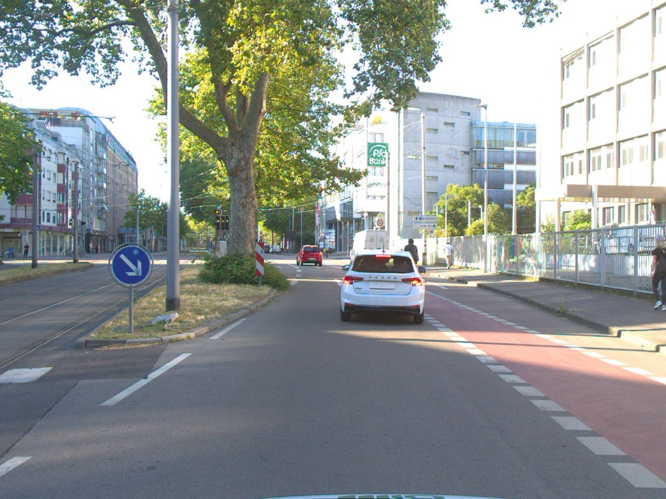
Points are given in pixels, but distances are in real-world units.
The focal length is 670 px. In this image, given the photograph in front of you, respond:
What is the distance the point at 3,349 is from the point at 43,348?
1.77 ft

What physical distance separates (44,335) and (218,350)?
3.86 meters

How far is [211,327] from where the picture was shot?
11765 mm

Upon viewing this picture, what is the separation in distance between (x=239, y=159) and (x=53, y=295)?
7.32 metres

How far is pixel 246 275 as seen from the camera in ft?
71.5

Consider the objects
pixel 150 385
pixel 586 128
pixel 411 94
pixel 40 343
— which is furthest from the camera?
pixel 586 128

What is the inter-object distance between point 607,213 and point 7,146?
47643 millimetres

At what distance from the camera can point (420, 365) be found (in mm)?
8665

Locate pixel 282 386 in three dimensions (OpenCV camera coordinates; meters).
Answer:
(-0.55, 1.42, 7.32)

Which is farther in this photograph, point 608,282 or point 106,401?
point 608,282

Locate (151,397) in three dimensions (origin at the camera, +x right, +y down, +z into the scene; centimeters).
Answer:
(-182, 141, 681)

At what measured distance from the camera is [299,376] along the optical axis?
7.94 m

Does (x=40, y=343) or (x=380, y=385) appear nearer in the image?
(x=380, y=385)

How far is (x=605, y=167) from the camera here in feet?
193

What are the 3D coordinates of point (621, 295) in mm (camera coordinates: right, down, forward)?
(8490, 1275, 19530)

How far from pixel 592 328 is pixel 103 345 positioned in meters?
9.46

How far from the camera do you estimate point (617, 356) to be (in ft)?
32.5

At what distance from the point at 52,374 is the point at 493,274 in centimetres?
2867

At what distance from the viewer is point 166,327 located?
11082mm

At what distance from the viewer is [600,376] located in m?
8.14

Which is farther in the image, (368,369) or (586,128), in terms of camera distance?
(586,128)

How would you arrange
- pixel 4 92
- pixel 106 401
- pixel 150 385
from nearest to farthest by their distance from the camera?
pixel 106 401, pixel 150 385, pixel 4 92

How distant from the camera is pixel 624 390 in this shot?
7286 mm
